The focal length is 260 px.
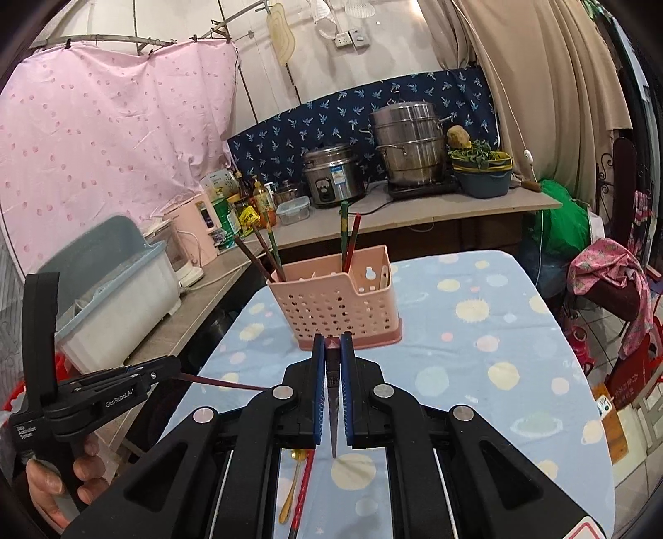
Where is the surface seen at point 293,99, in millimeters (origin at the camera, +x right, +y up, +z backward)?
(-224, 1000, -1168)

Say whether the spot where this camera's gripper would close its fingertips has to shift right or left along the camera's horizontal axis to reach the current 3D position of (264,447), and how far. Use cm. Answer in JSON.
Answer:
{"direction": "left", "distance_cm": 1.9}

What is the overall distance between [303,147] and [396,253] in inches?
30.70

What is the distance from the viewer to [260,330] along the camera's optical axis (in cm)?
54.3

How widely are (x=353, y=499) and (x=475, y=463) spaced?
25.5 cm

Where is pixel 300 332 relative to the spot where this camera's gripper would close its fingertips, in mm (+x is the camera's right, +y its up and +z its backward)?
(-58, -57, -306)

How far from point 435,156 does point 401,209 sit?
0.262 m

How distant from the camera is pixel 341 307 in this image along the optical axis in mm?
379

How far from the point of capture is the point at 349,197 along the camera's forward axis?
1.066 m

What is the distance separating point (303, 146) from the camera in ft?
4.024

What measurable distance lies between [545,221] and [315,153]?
0.984 metres

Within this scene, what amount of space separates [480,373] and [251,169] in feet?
4.852

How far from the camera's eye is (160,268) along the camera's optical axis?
539 mm

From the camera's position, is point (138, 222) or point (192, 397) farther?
point (138, 222)

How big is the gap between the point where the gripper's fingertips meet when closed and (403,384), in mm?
245

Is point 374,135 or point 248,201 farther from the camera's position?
point 248,201

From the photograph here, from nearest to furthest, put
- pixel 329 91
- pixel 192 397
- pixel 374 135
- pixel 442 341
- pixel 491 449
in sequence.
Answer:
pixel 491 449 < pixel 442 341 < pixel 192 397 < pixel 374 135 < pixel 329 91

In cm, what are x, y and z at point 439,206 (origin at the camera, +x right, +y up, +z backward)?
(35.7, 24.4, -79.3)

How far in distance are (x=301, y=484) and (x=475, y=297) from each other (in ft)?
1.354

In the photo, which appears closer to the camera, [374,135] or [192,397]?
[192,397]

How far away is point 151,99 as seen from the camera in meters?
0.711

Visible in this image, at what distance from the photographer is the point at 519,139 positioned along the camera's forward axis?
2.679ft

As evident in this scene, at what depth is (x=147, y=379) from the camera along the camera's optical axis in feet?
0.503

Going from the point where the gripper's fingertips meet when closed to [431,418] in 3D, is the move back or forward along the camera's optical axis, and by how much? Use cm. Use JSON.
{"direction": "back", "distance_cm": 5.8}

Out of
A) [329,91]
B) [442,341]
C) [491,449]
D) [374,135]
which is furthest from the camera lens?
[329,91]

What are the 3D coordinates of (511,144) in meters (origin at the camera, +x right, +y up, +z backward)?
(0.830, 0.628, -0.862)

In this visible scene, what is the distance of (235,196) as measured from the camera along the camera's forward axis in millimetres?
1251
